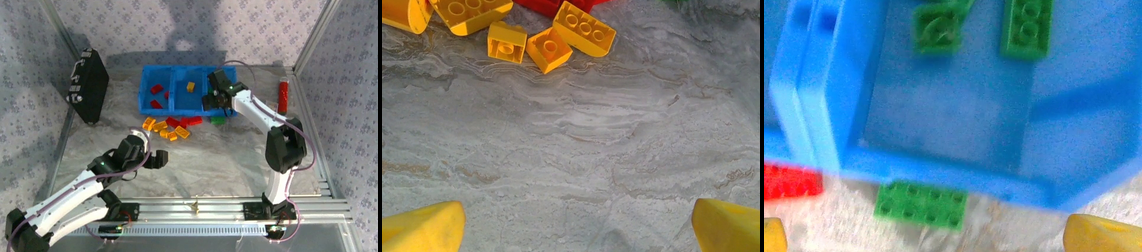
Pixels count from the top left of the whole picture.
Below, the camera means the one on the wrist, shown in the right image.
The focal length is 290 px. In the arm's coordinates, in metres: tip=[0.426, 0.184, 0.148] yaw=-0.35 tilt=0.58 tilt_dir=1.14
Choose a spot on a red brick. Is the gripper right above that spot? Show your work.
Red brick: pixel (767, 185)
Spot straight below the gripper: (917, 194)
Error right in the picture ~ -0.104 m
Error up in the picture ~ 0.008 m
Picture right, in the arm's axes = (cos(yaw), sin(yaw)) = (cos(-0.35), sin(-0.35)) = (0.939, -0.343)
Picture up, in the arm's axes = (-sin(yaw), cos(yaw)) = (0.343, 0.939)
Move = error right * picture right + error up * picture up = -0.104 * (0.939, -0.343) + 0.008 * (0.343, 0.939) = (-0.095, 0.043) m
Target = tip + move = (0.426, 0.184) + (-0.095, 0.043) = (0.331, 0.227) m
Distance to move = sqrt((-0.095)**2 + 0.043**2) = 0.104 m
Lined up (within 0.02 m)? 0.104 >= 0.02, so no
